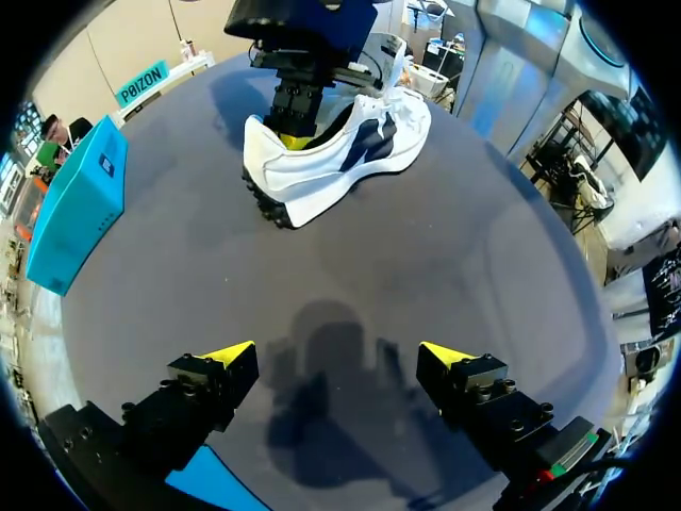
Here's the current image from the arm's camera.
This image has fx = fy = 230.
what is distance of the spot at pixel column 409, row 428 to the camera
16.9cm
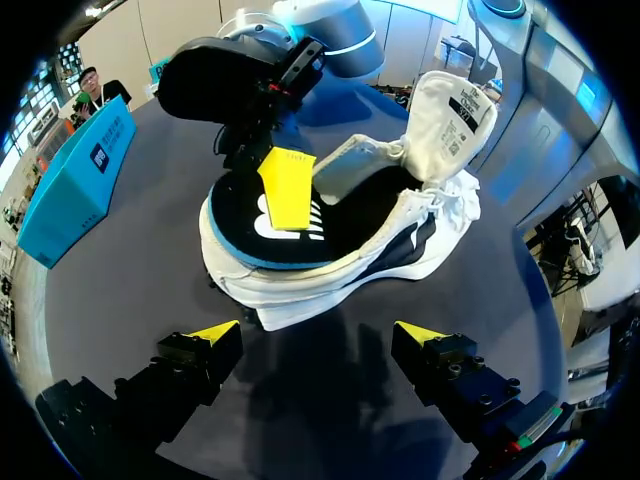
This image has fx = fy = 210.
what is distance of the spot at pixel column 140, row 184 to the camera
26.1cm
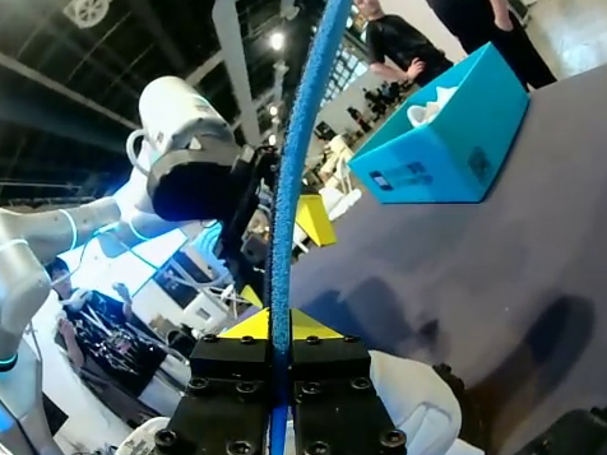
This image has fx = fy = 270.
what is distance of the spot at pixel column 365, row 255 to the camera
53.3cm
